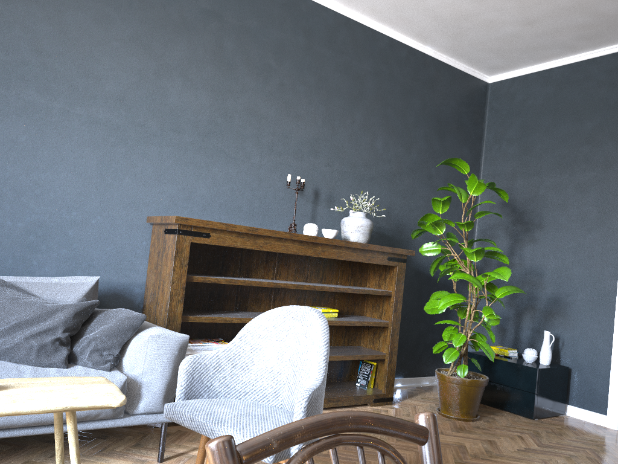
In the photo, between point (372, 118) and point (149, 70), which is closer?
point (149, 70)

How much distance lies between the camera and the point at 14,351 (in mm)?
2294

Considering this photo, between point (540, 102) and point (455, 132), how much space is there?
776 millimetres

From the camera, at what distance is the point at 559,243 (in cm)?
453

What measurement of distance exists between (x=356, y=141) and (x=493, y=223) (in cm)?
170

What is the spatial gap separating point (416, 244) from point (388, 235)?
0.35m

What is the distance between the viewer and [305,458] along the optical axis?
57cm

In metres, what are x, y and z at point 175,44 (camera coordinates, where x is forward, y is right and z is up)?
(3.39, -0.85, 1.24)

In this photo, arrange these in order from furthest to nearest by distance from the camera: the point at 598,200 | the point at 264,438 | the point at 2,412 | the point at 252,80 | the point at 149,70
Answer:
the point at 598,200 → the point at 252,80 → the point at 149,70 → the point at 2,412 → the point at 264,438

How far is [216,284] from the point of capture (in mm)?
3557

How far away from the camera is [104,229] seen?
10.4 feet

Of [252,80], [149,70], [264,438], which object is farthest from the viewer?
[252,80]

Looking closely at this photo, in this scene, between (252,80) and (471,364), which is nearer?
(252,80)

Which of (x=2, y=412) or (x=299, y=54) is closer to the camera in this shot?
(x=2, y=412)

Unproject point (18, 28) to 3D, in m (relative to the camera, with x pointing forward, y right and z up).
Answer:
(2.87, -1.56, 1.14)

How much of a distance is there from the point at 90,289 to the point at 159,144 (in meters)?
1.03

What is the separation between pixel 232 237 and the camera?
3.19 m

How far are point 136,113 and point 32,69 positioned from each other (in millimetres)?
592

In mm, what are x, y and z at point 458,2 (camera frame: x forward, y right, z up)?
(3911, 1092, 1741)

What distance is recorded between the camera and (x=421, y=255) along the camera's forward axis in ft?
15.7

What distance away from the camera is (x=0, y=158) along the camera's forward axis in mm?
2843

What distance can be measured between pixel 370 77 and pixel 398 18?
499 mm

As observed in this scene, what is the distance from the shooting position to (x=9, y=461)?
2310 mm
